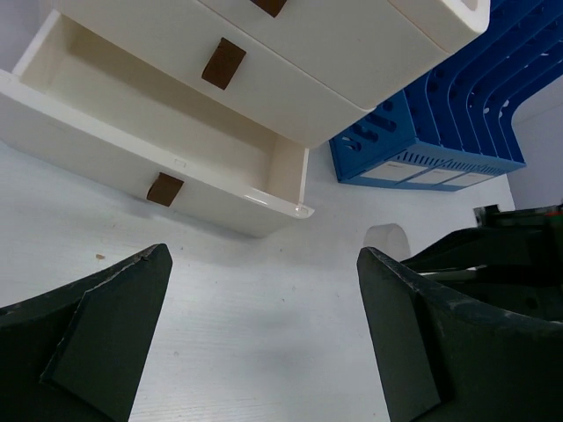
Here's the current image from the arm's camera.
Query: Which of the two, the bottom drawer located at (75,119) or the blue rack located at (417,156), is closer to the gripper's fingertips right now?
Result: The bottom drawer
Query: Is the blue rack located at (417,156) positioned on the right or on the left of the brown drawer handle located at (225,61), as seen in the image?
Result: Right
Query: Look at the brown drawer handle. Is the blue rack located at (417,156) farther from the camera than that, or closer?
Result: Farther
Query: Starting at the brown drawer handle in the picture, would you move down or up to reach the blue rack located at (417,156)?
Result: Down
